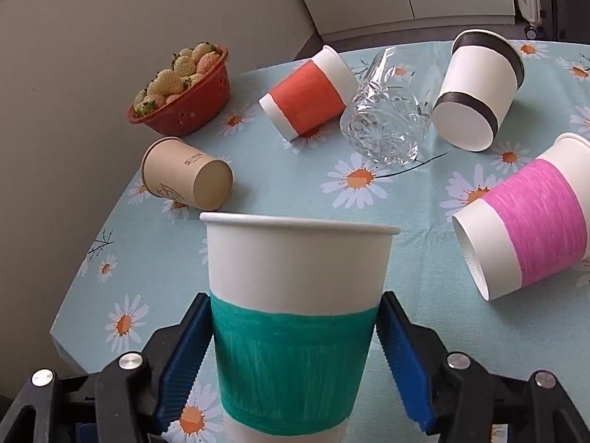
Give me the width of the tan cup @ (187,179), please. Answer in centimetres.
5.7 cm
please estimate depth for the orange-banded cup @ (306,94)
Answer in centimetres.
29.2 cm
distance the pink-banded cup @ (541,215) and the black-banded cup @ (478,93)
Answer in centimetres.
11.9 cm
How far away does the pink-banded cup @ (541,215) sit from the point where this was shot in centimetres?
12.2 cm
